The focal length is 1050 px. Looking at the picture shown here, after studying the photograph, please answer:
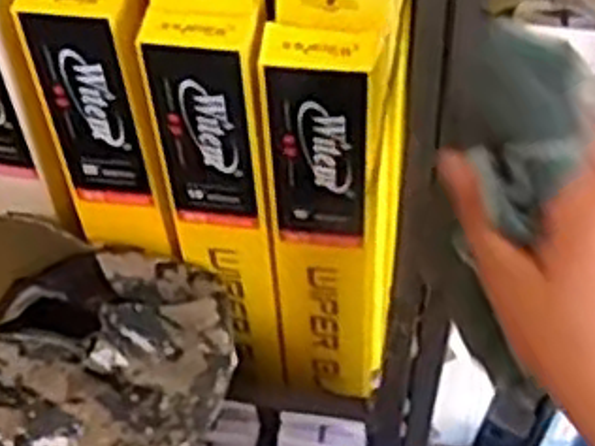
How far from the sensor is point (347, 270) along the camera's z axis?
0.678 meters

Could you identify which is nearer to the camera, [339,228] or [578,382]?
[578,382]

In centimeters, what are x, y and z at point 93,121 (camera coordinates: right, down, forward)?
(-11.4, -5.7, 57.8)

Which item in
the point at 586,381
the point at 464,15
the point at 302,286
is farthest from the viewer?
the point at 302,286

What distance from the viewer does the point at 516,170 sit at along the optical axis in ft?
1.376

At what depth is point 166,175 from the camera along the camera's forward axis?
59.2 centimetres

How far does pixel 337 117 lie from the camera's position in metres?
0.522

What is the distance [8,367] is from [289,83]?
0.269 meters

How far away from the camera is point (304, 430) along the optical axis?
0.676 m

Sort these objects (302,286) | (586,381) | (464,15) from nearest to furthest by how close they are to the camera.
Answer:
(586,381)
(464,15)
(302,286)

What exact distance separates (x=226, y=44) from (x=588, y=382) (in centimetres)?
22.6

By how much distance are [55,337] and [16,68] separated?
18.1cm

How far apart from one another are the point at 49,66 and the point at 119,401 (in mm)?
209

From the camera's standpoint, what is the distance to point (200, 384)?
2.081 ft

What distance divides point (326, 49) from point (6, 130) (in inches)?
8.58

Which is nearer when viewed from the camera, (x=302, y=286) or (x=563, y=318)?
(x=563, y=318)

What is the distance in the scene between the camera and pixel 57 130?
59.4cm

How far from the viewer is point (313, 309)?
674mm

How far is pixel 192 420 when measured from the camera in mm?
630

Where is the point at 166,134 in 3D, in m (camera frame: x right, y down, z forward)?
(-0.070, -0.047, 0.558)

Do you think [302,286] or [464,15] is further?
[302,286]

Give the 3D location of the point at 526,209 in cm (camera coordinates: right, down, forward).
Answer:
(8.9, -0.6, 41.9)
